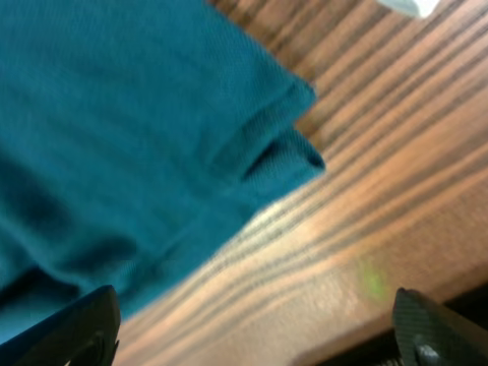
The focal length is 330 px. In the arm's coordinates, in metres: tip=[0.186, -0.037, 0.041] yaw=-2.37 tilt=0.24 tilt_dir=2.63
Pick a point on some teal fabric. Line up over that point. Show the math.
Teal fabric: pixel (122, 143)
Spot straight below the gripper: (254, 193)
Error right in the picture ~ -0.049 m
Error up in the picture ~ 0.023 m
Picture right, in the arm's axes = (cos(yaw), sin(yaw)) = (cos(-2.37), sin(-2.37)) = (-0.717, -0.697)
Picture up, in the arm's axes = (-sin(yaw), cos(yaw)) = (0.697, -0.717)
Move = error right * picture right + error up * picture up = -0.049 * (-0.717, -0.697) + 0.023 * (0.697, -0.717) = (0.051, 0.018) m
Goal = tip + move = (0.186, -0.037) + (0.051, 0.018) = (0.237, -0.019) m
Length of the move = sqrt(0.051**2 + 0.018**2) = 0.054 m
Lined up before the move (within 0.02 m)? 0.054 >= 0.02, so no
